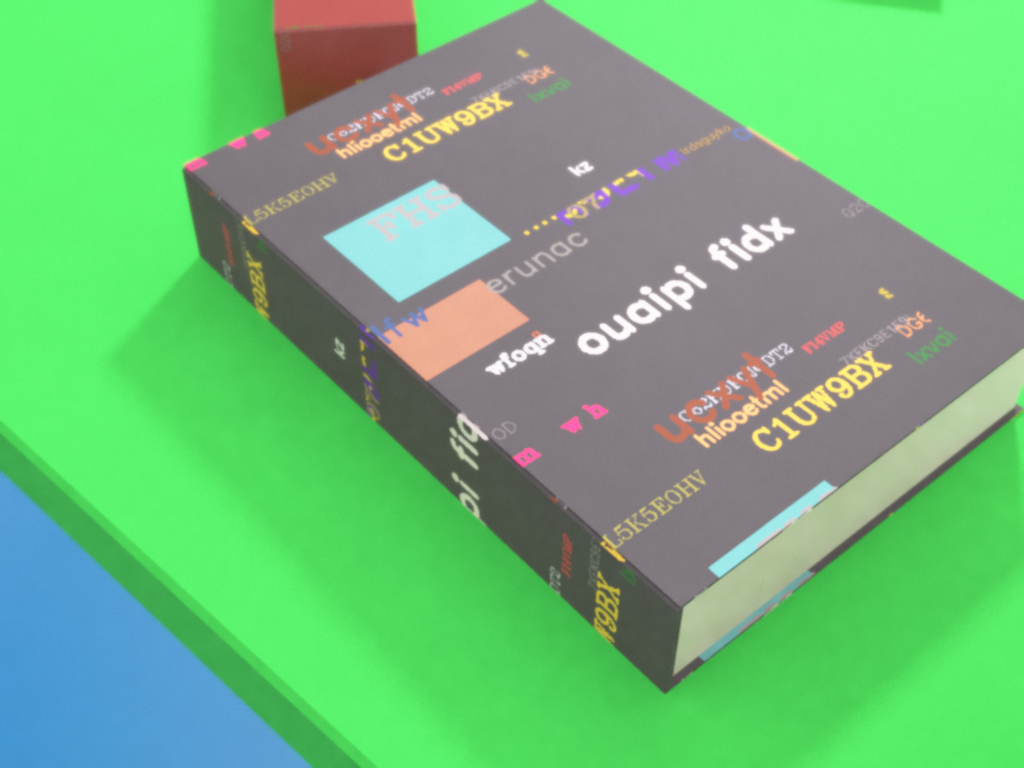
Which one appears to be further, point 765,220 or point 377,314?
point 765,220

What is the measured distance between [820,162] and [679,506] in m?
0.187

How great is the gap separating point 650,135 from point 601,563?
153mm

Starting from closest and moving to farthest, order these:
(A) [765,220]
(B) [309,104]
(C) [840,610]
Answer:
1. (C) [840,610]
2. (A) [765,220]
3. (B) [309,104]

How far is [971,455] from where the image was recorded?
0.387 m

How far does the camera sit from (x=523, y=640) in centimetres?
34.7

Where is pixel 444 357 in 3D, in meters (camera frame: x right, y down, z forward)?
(-0.017, -0.007, 0.364)

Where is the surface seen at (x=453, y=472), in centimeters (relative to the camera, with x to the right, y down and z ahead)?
(-1.5, 2.3, 37.0)

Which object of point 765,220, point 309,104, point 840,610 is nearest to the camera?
point 840,610

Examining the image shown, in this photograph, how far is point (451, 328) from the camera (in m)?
0.371

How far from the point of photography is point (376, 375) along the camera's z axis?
1.244ft

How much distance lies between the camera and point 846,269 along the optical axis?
0.387 meters

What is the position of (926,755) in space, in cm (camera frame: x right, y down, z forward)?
(9.4, 8.4, 32.6)

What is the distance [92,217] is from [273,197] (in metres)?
0.080

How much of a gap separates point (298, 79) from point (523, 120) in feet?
0.279

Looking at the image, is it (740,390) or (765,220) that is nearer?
(740,390)

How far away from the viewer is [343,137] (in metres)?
0.427

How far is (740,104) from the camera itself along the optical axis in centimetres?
49.7

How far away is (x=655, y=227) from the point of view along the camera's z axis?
15.71 inches

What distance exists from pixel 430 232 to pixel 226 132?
0.123 m

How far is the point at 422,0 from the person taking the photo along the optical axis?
1.781 ft

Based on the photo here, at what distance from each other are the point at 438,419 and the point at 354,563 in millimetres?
42

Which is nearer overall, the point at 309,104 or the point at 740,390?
the point at 740,390
